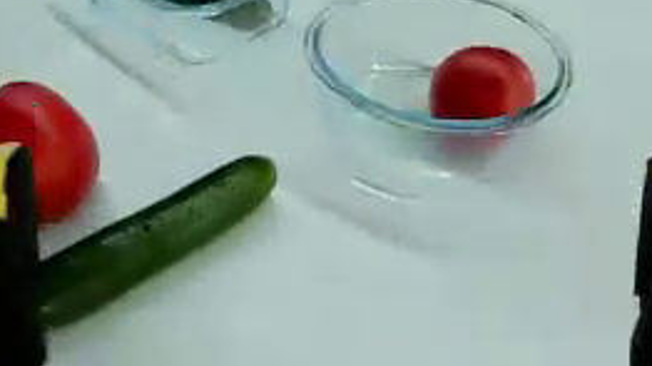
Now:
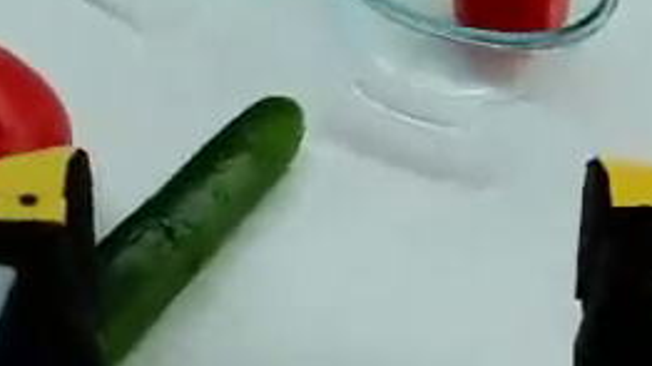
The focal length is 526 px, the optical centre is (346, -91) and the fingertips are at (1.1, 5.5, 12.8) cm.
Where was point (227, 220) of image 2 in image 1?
[198, 234]
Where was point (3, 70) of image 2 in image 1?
[57, 112]
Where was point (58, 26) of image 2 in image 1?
[110, 97]
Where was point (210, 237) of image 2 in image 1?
[180, 243]
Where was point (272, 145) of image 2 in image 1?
[247, 188]
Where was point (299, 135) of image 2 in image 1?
[271, 185]
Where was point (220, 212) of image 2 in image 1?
[192, 223]
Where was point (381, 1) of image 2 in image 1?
[351, 94]
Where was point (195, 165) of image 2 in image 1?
[182, 193]
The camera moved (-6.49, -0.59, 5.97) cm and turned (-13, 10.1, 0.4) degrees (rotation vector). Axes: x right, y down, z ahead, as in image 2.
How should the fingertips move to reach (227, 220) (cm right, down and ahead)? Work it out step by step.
In image 1: (198, 234)
Lens distortion: too large to triangulate
Depth ≈ 15.9 cm
Right of the camera ≈ -4.2 cm
Down from the camera ≈ 11.0 cm
Offset = (right, down, depth) − fingertips = (-4.2, 11.0, 15.9) − (1.1, 5.5, 12.8) = (-5.3, 5.5, 3.1) cm
Would closing now pinch that exact spot? no
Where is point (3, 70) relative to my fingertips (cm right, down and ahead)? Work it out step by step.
In image 1: (57, 112)
Lens distortion: too large to triangulate
Depth ≈ 15.0 cm
Right of the camera ≈ -12.1 cm
Down from the camera ≈ 5.7 cm
Offset = (right, down, depth) − fingertips = (-12.1, 5.7, 15.0) − (1.1, 5.5, 12.8) = (-13.2, 0.2, 2.2) cm
Would closing now pinch that exact spot? no
